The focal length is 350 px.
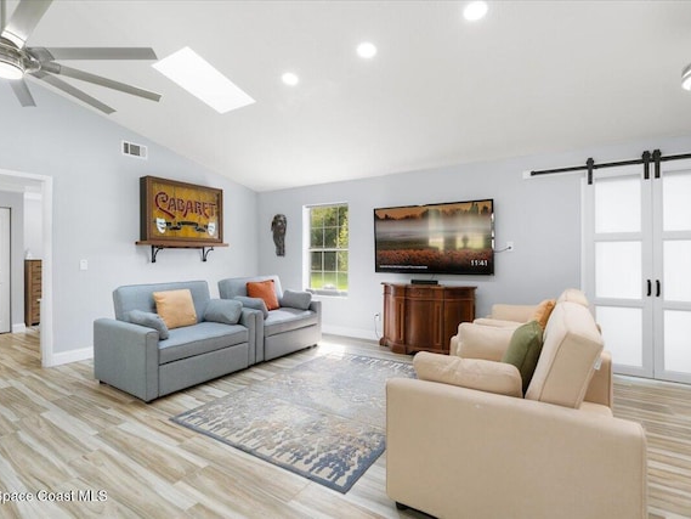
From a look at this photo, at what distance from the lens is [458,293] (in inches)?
167

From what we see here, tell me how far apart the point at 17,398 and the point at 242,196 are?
13.3 feet

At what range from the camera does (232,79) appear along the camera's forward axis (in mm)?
3253

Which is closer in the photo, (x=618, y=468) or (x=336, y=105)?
(x=618, y=468)

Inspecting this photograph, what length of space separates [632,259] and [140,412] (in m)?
4.86

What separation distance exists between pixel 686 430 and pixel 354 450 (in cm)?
243

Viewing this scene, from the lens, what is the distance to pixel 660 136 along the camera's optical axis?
3586 millimetres

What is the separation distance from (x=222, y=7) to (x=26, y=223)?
6147 millimetres

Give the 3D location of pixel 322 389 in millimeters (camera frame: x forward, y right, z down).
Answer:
(3228, -221, 1207)

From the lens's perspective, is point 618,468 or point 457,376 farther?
point 457,376

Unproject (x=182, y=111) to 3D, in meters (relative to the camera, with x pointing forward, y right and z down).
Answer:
(3.88, -1.86, -1.68)

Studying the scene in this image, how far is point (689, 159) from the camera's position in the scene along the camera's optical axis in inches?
138

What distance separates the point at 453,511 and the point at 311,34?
10.2ft

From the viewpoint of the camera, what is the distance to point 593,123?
3463 millimetres

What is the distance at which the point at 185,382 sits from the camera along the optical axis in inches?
122

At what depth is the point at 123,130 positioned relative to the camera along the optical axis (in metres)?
4.41

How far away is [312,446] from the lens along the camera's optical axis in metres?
2.28

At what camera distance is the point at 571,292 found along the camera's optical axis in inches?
116

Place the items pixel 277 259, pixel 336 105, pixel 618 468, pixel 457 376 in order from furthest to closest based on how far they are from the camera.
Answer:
pixel 277 259
pixel 336 105
pixel 457 376
pixel 618 468

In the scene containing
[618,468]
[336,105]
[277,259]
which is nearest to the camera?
[618,468]

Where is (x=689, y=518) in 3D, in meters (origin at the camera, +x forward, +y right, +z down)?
(1.74, 1.64, 1.24)

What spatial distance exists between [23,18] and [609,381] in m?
3.58

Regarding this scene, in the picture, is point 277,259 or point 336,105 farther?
point 277,259
